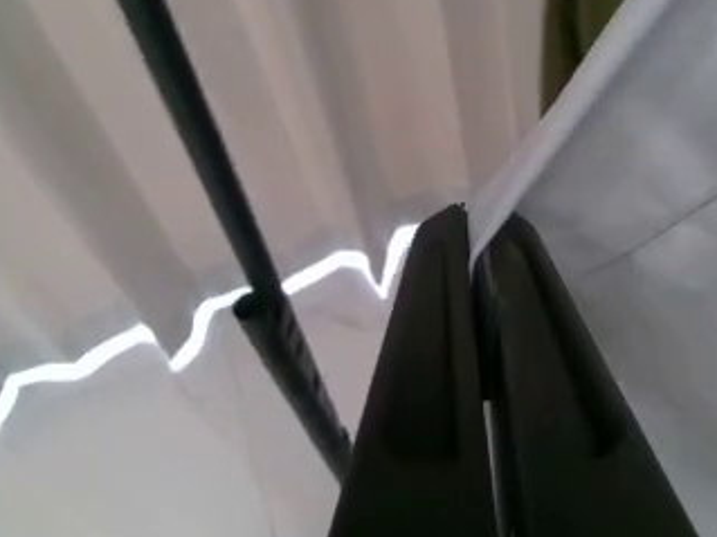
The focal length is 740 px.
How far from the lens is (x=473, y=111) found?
130.9cm

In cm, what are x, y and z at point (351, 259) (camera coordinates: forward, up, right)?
(146.1, 1.9, -0.9)

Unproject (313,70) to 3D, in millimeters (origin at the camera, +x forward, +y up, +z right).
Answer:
(1170, 317, -69)

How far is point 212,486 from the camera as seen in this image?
50.07 inches

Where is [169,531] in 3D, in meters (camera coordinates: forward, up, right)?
(1.235, -0.433, -0.307)

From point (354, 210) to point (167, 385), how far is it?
0.49m

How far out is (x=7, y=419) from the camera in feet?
4.73

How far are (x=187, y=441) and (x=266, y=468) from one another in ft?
0.54

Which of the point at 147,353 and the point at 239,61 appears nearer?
the point at 239,61

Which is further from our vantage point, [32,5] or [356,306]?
[356,306]

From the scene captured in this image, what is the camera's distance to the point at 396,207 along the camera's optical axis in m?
1.43

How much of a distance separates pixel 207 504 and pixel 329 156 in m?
0.63

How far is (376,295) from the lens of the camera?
145.4 cm

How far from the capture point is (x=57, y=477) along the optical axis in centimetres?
134.3

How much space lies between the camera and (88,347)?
4.807 ft

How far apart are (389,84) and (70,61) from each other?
0.50 meters

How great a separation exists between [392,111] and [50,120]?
1.795ft

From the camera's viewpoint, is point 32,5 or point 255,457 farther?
point 255,457

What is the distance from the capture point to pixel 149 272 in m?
1.35

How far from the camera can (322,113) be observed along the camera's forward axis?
4.002 feet

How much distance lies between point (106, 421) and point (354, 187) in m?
0.63
